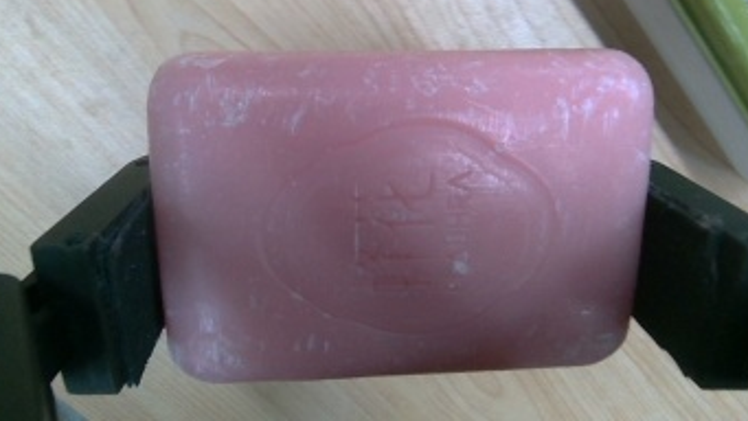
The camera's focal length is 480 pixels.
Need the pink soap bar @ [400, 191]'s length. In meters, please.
0.071 meters.
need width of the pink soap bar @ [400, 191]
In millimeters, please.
47 millimeters.
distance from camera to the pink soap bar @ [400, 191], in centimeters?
6.5 centimeters.
